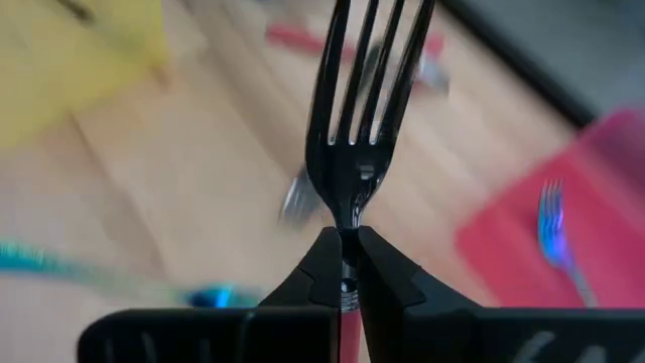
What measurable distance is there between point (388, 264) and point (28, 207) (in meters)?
0.271

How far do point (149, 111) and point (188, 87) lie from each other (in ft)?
0.132

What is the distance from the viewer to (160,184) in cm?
25.2

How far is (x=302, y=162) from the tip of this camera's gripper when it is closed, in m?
0.174

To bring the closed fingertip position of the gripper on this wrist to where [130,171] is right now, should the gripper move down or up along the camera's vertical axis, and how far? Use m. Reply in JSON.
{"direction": "up", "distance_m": 0.027}

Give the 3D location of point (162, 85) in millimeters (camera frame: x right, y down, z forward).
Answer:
(-140, -87, 289)

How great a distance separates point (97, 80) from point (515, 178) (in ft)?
1.266

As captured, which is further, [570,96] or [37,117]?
[570,96]

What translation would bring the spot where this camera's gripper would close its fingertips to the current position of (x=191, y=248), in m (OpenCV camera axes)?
(-0.103, 0.029, 0.126)

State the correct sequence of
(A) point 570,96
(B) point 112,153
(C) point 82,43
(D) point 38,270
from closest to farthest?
(D) point 38,270 < (B) point 112,153 < (C) point 82,43 < (A) point 570,96

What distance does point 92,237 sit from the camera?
0.750 feet

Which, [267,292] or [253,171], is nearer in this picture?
[267,292]

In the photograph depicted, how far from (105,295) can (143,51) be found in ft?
0.642

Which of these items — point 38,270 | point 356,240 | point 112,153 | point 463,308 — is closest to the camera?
point 463,308

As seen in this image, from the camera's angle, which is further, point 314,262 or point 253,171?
point 253,171

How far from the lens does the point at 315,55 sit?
33.0 cm

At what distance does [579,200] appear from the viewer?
1.001 feet

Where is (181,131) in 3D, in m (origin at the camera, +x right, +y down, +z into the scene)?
(-0.116, -0.043, 0.273)

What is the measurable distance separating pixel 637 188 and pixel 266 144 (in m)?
0.333

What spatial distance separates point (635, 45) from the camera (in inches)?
16.64

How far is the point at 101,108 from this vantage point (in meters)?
0.270

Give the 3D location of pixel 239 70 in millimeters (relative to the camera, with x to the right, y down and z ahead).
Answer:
(-76, -107, 309)

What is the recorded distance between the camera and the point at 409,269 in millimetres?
73

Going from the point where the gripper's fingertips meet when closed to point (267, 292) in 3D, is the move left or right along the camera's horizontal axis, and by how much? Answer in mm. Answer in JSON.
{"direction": "left", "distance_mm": 48}

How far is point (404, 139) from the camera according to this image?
0.304 metres

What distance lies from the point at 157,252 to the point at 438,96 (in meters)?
0.292

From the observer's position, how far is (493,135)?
322 mm
